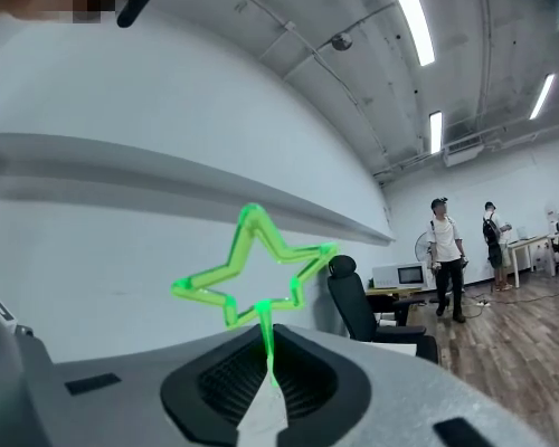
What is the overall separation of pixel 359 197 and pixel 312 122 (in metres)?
1.08

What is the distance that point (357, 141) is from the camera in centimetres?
290.5

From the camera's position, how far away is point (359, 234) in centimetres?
219.6

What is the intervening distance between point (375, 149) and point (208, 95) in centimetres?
341.0

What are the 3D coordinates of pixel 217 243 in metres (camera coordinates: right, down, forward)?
(-0.271, 0.083, 0.701)

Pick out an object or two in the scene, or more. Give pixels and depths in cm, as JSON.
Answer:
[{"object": "star", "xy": [253, 268], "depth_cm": 79.3}]

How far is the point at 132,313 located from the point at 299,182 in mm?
1045

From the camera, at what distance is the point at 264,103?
113.5 centimetres

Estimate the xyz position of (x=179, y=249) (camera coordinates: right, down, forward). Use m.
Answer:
(-0.381, 0.094, 0.573)

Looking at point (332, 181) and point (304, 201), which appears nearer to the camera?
point (304, 201)

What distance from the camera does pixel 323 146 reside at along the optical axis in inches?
67.45

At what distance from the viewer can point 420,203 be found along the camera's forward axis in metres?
3.66

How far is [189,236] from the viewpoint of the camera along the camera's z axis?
621 millimetres

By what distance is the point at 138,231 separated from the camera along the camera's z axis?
48.2 cm

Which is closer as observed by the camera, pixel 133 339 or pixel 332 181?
pixel 133 339

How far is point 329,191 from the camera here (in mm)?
1373

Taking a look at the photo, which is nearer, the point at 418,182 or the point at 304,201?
the point at 304,201

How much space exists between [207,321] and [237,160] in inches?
27.14
